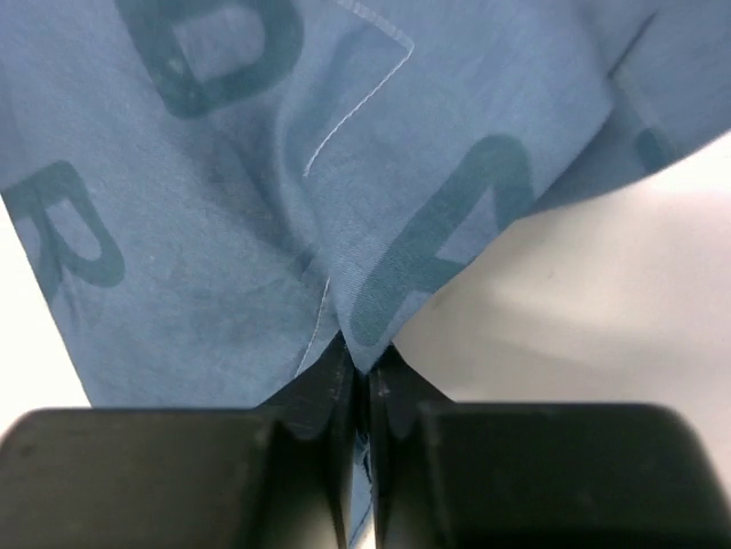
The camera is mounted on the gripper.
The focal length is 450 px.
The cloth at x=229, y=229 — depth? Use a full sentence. The camera's distance to the cloth at x=229, y=229 comes out to 6.8 inches.
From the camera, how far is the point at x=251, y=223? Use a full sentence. In this image, the depth of the point at x=251, y=223 is roughly 6.8 inches.
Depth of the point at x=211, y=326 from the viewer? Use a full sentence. The distance between the lens and the point at x=211, y=326 is 7.0 inches.
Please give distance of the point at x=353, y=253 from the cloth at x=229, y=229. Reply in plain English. Straight-line distance, the point at x=353, y=253 to the cloth at x=229, y=229: 2.5 inches.
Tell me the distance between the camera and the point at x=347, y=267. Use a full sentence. The estimated depth of the point at x=347, y=267 from the camera is 5.2 inches.
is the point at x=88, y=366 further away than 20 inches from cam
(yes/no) No
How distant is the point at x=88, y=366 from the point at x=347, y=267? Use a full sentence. The Euclidean distance from the point at x=347, y=267 to the point at x=88, y=366 measures 5.3 inches.
